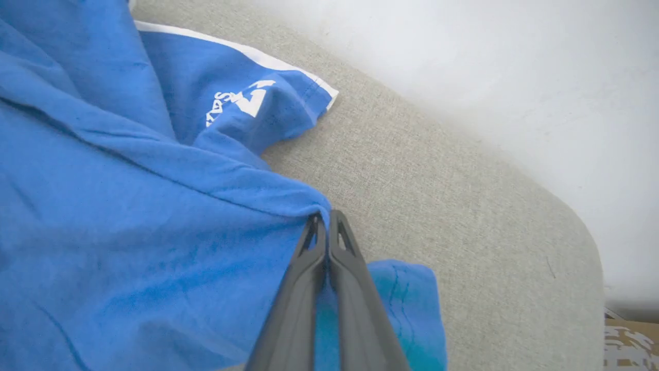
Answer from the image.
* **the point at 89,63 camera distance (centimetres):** 14.6
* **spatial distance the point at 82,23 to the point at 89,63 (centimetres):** 2.8
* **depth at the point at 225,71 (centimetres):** 18.4
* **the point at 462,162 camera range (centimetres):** 24.7
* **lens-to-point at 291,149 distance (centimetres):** 19.0
